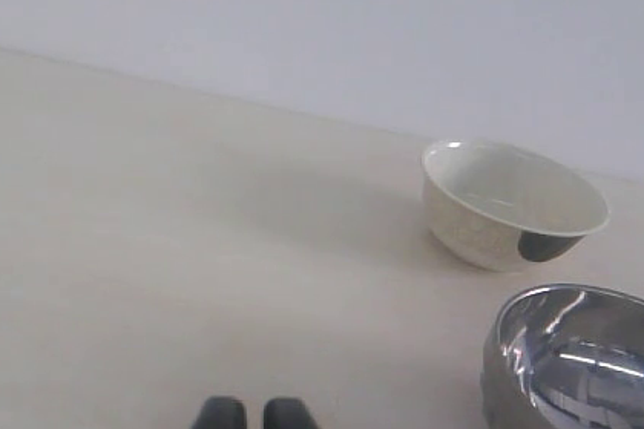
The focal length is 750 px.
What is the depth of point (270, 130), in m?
0.619
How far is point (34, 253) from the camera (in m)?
0.433
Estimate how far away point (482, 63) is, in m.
0.629
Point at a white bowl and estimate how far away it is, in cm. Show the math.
Position in the image: (494, 225)
Edge pixels: (425, 206), (606, 206)
Span in pixels = 606 - 425 = 181 px
True span: about 11.6 cm
Depth = focal length * true span / span in pixels = 750 * 11.6 / 181 = 48.1 cm
